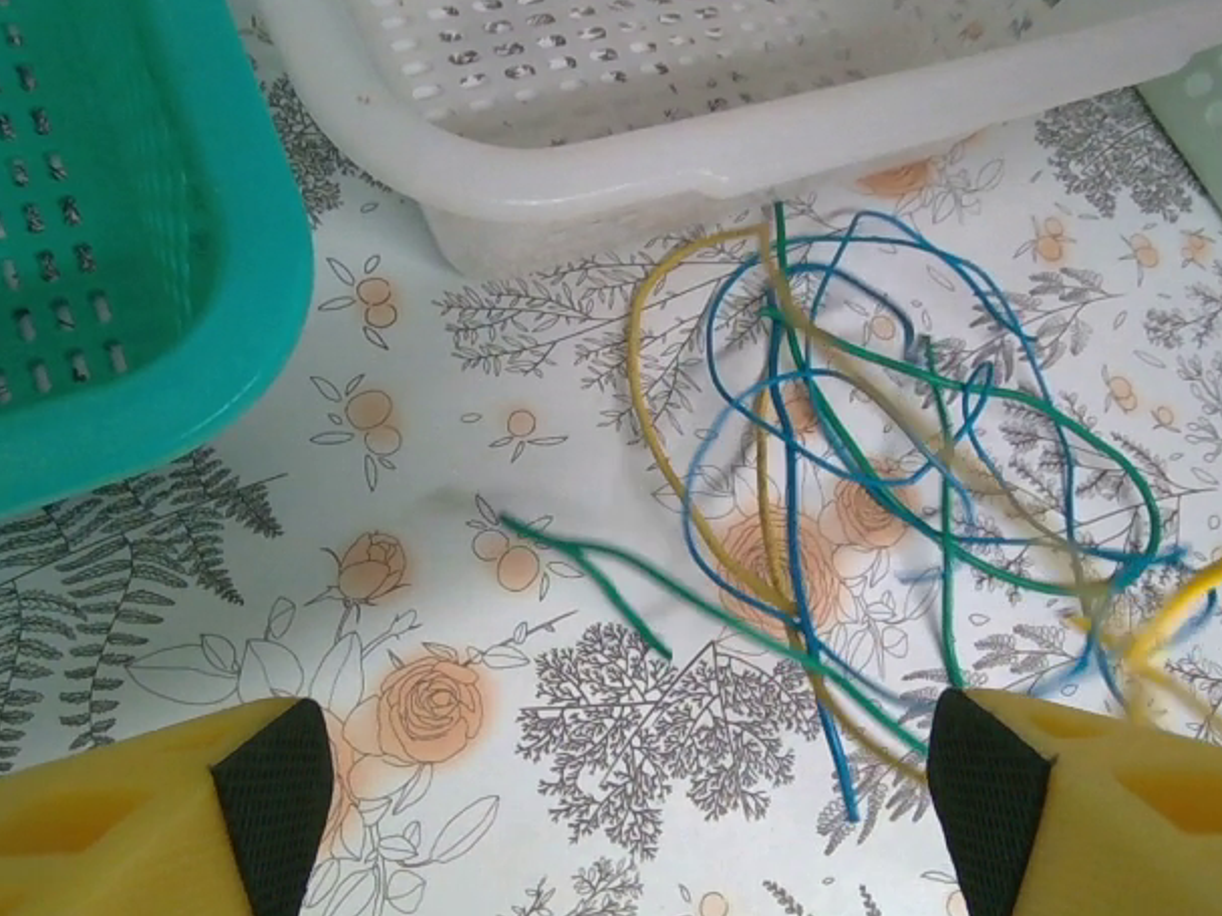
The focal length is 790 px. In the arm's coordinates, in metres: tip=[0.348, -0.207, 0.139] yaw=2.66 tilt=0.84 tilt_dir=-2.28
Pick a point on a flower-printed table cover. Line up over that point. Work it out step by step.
Flower-printed table cover: pixel (538, 772)
Where the gripper would land: (513, 735)
Gap right in the image ≈ 0.007 m
Gap up in the image ≈ -0.009 m
Image right, in the arm's axes = (cos(yaw), sin(yaw)) = (cos(2.66), sin(2.66)) = (-0.886, 0.463)
Image up, in the arm's axes = (-sin(yaw), cos(yaw)) = (-0.463, -0.886)
Move = gap right × image right + gap up × image up = 0.007 × (-0.886, 0.463) + (-0.009) × (-0.463, -0.886) = (-0.002, 0.011) m
New position = tip + move = (0.348, -0.207) + (-0.002, 0.011) = (0.346, -0.196) m
Distance to move = √((-0.002)² + 0.011²) = 0.011 m
Lined up before moving (within 0.02 m)? 0.011 < 0.02, so yes
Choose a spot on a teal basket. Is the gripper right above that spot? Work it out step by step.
Teal basket: pixel (139, 248)
Where the gripper would land: (513, 735)
Gap right in the image ≈ -0.109 m
Gap up in the image ≈ 0.126 m
Image right, in the arm's axes = (cos(yaw), sin(yaw)) = (cos(2.66), sin(2.66)) = (-0.886, 0.463)
Image up, in the arm's axes = (-sin(yaw), cos(yaw)) = (-0.463, -0.886)
Move = gap right × image right + gap up × image up = -0.109 × (-0.886, 0.463) + 0.126 × (-0.463, -0.886) = (0.038, -0.162) m
New position = tip + move = (0.348, -0.207) + (0.038, -0.162) = (0.386, -0.369) m
Distance to move = √(0.038² + (-0.162)²) = 0.166 m
Lined up (within 0.02 m)? 0.166 ≥ 0.02, so no
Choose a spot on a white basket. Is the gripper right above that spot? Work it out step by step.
White basket: pixel (564, 107)
Where the gripper would land: (513, 735)
Gap right in the image ≈ 0.009 m
Gap up in the image ≈ 0.197 m
Image right, in the arm's axes = (cos(yaw), sin(yaw)) = (cos(2.66), sin(2.66)) = (-0.886, 0.463)
Image up, in the arm's axes = (-sin(yaw), cos(yaw)) = (-0.463, -0.886)
Move = gap right × image right + gap up × image up = 0.009 × (-0.886, 0.463) + 0.197 × (-0.463, -0.886) = (-0.099, -0.170) m
New position = tip + move = (0.348, -0.207) + (-0.099, -0.170) = (0.249, -0.377) m
Distance to move = √((-0.099)² + (-0.170)²) = 0.197 m
Lined up (within 0.02 m)? 0.197 ≥ 0.02, so no
